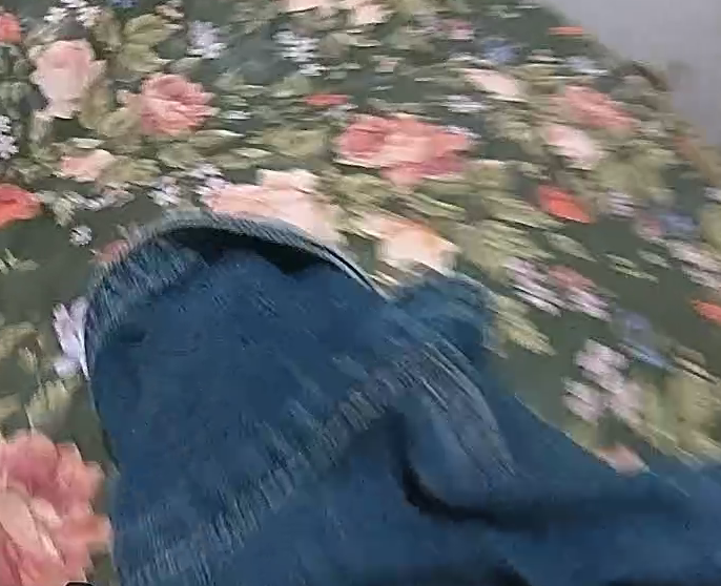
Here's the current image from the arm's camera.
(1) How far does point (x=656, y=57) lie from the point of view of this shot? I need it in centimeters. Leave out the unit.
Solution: 146.0
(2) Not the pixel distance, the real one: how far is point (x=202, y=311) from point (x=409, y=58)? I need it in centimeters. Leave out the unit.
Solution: 30.1
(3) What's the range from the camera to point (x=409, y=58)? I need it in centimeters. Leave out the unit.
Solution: 40.3
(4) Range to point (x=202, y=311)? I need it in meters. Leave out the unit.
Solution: 0.158
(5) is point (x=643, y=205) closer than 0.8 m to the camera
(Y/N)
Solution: Y
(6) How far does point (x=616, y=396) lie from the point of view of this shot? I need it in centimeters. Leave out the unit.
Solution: 21.8
